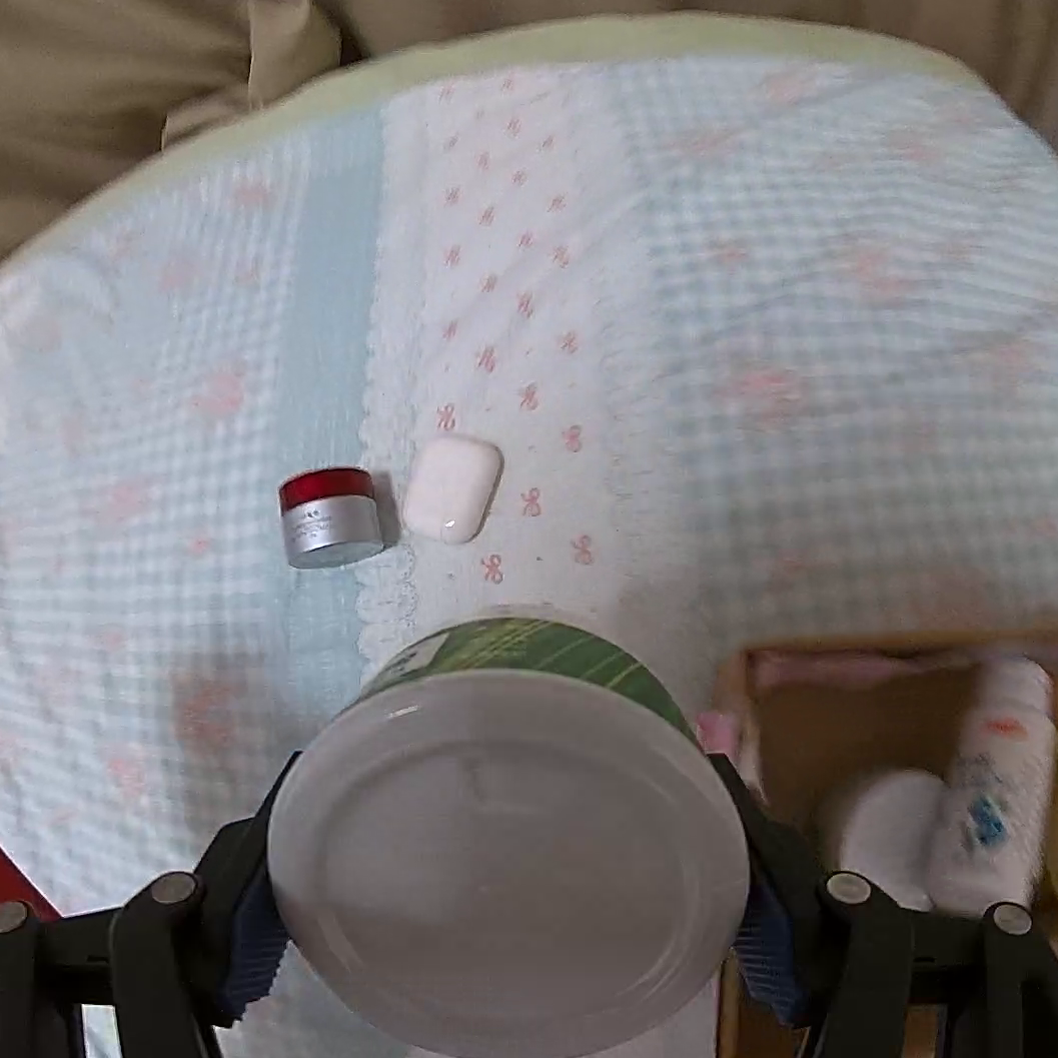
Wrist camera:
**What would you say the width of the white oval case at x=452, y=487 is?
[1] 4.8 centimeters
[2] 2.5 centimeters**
[1] 4.8 centimeters

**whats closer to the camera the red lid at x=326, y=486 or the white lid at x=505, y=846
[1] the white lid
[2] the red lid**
[1] the white lid

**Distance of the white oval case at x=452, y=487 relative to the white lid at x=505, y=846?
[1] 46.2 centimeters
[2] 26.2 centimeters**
[2] 26.2 centimeters

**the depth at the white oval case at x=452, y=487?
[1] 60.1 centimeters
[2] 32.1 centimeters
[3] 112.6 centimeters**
[2] 32.1 centimeters

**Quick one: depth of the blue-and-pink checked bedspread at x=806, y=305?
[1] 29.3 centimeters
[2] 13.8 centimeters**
[1] 29.3 centimeters

